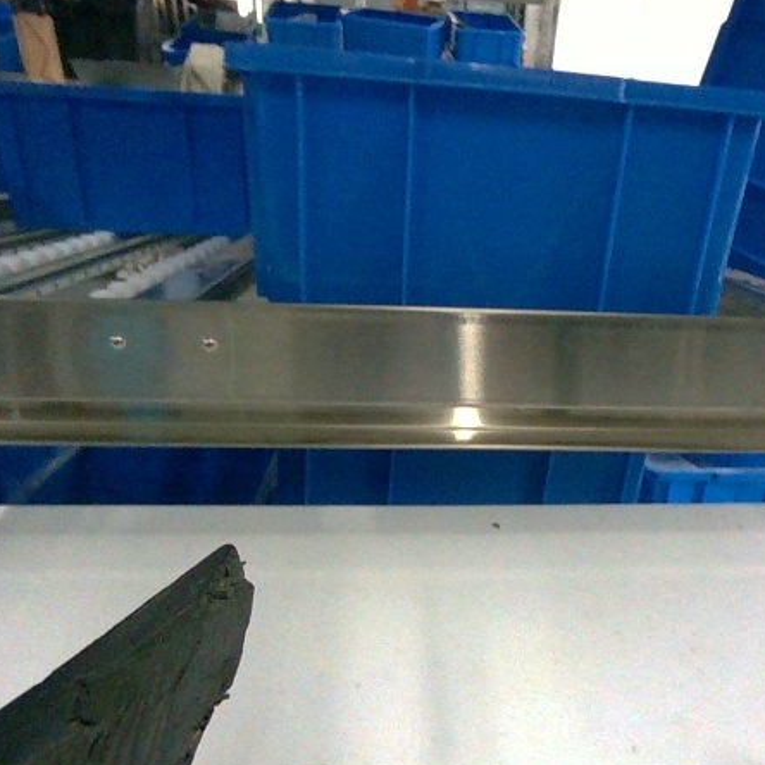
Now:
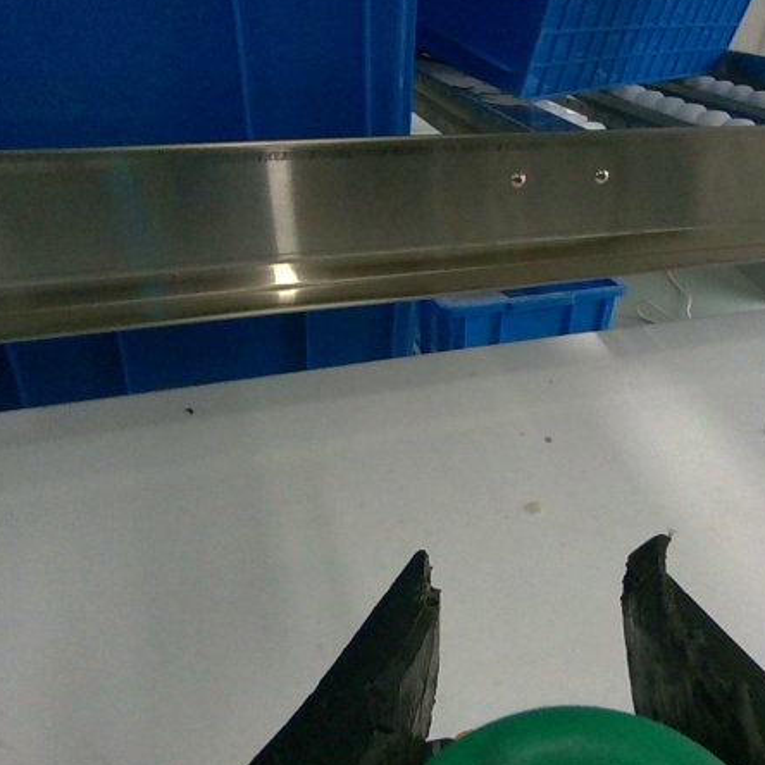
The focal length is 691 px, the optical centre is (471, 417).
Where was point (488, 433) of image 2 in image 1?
[761, 581]
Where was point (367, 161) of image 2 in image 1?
[697, 334]
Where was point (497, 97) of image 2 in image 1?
out of view
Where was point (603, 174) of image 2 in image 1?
out of view
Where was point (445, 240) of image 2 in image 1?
[743, 403]
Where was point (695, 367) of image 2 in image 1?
out of view
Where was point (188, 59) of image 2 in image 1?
[573, 251]
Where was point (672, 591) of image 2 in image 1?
on the gripper
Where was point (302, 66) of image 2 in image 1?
[653, 260]
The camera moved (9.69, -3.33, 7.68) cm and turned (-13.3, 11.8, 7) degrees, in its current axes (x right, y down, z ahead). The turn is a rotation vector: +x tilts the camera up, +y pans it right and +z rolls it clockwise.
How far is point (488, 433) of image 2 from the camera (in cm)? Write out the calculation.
In image 1: (761, 581)
Lens distortion: small
Without the rotation = (761, 581) rotated by (13.3, -11.8, -7) degrees = (607, 388)
Disparity in x = 607 - 488 = 119 px
Pixels from centre = 607 - 471 = 136 px
Depth = (focal length * move right - pixels from centre * move ahead) / disparity = (691 * 9.69 - 136 * 7.68) / 119 = (6695.79 - 1044.48) / 119 = 5651.31 / 119 = 47.5 cm
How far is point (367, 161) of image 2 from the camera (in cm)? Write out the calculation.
In image 1: (697, 334)
Lens distortion: small
Without the rotation = (697, 334) rotated by (13.3, -11.8, -7) degrees = (534, 152)
Disparity in x = 534 - 367 = 167 px
Pixels from centre = 534 - 471 = 63 px
Depth = (focal length * move right - pixels from centre * move ahead) / disparity = (691 * 9.69 - 63 * 7.68) / 167 = (6695.79 - 483.84) / 167 = 6211.95 / 167 = 37.2 cm
